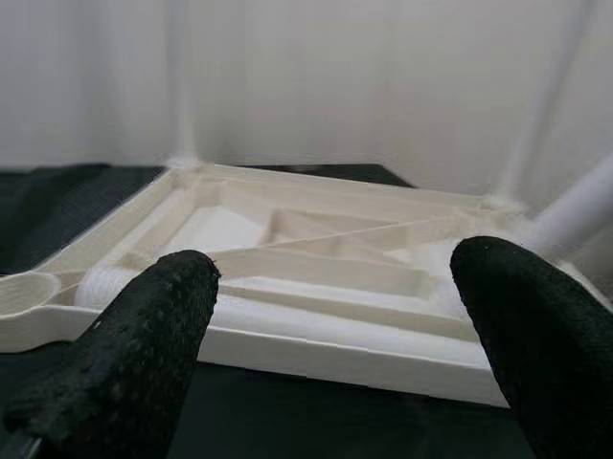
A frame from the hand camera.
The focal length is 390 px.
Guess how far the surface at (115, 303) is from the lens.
About 2.7 inches from the camera.
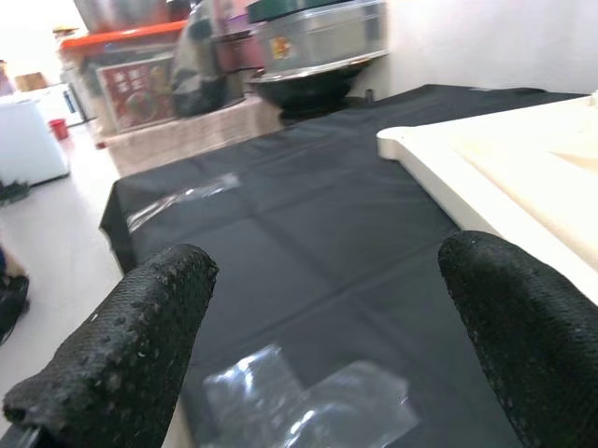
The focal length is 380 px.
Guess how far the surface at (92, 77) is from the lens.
About 41.7 inches from the camera.
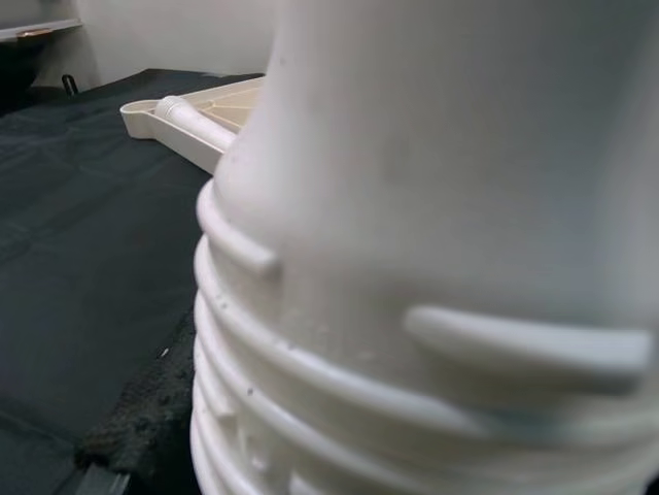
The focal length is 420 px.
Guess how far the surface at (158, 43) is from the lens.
About 33.6 inches from the camera.
